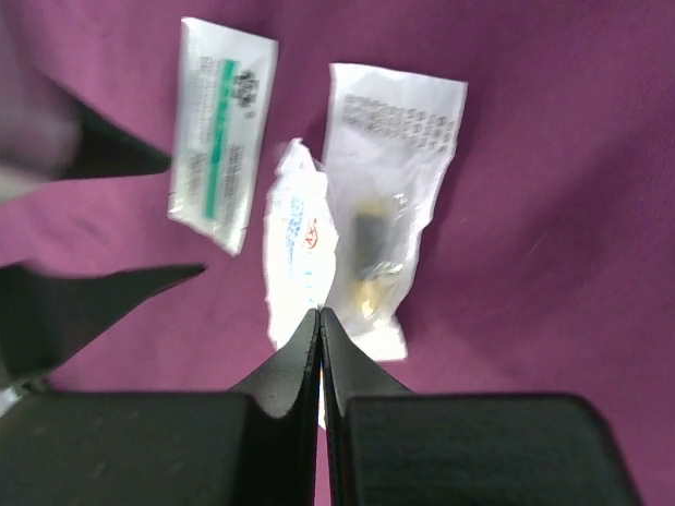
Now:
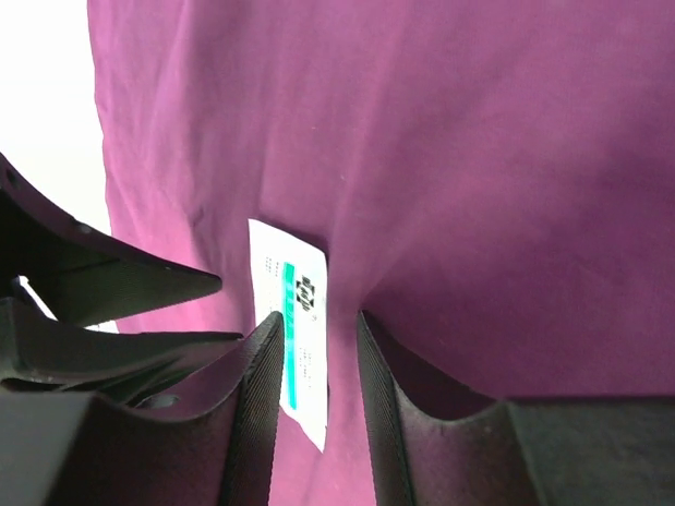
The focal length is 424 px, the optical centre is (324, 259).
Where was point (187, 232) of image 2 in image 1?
[89, 45]
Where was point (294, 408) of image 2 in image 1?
[211, 217]
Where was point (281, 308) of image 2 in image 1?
[213, 109]
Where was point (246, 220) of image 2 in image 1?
[180, 19]
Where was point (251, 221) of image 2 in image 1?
[185, 21]
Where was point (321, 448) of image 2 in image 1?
[234, 253]
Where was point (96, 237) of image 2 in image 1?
moved
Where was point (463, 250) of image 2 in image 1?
[410, 24]
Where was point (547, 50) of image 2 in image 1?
out of view
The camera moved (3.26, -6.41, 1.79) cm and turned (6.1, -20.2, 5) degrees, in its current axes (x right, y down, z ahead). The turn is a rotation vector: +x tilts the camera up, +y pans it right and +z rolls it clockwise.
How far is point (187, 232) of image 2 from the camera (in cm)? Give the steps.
Match in image 1: (89, 45)
Lens distortion: small
Corrected for the turn = (89, 45) rotated by (-6.1, 20.2, -5) degrees = (251, 132)
Disparity in y = 132 - 232 = -100 px
Pixels from centre = 132 - 259 = -127 px
Depth = (focal length × move down - pixels from centre × move ahead) / disparity = (424 × (-6.41) - (-127) × 1.79) / (-100) = (-2717.84 - (-227.33)) / (-100) = -2490.51 / (-100) = 24.9 cm
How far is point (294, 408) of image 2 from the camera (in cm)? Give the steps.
Match in image 1: (211, 217)
Lens distortion: small
Corrected for the turn = (211, 217) rotated by (-6.1, 20.2, -5) degrees = (362, 266)
Disparity in y = 266 - 408 = -142 px
Pixels from centre = 266 - 259 = 7 px
Depth = (focal length × move down - pixels from centre × move ahead) / disparity = (424 × (-6.41) - 7 × 1.79) / (-142) = (-2717.84 - 12.53) / (-142) = -2730.37 / (-142) = 19.2 cm
